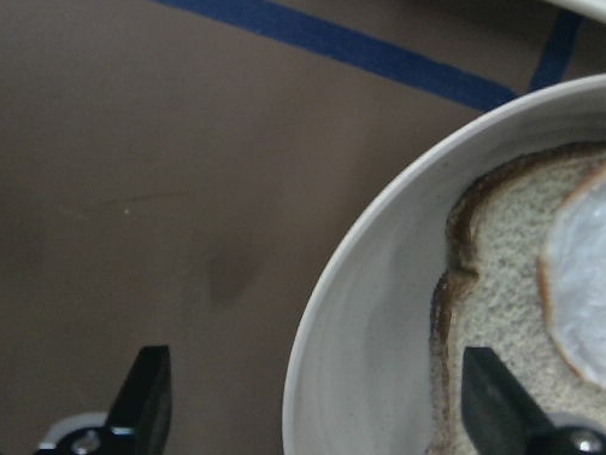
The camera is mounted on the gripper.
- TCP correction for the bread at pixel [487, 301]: Right by 5.4 cm / up by 1.5 cm
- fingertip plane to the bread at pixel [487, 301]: 1.3 cm
